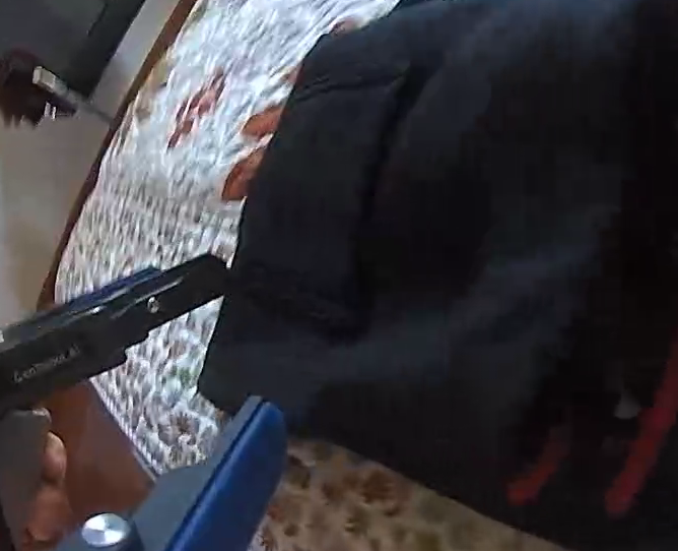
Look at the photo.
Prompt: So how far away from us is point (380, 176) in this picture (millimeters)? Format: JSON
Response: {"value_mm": 205}

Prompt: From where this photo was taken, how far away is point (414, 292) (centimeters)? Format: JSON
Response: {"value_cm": 19.7}

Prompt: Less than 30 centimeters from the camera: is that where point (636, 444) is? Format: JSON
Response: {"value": true}

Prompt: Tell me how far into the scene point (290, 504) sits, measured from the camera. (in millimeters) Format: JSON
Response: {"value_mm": 260}

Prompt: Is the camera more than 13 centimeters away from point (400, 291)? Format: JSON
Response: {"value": true}

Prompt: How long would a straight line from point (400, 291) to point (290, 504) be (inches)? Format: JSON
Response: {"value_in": 4.7}

